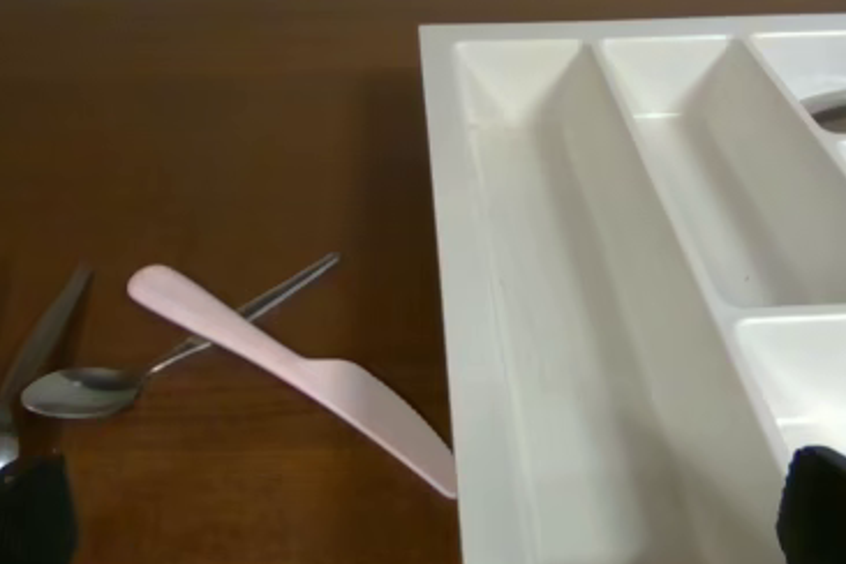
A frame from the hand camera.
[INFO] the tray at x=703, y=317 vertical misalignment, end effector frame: down: 0.071 m
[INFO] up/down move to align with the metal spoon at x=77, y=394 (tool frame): down: 0.107 m
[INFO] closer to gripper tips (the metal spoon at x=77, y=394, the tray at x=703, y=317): tray
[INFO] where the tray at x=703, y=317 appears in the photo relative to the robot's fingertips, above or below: above
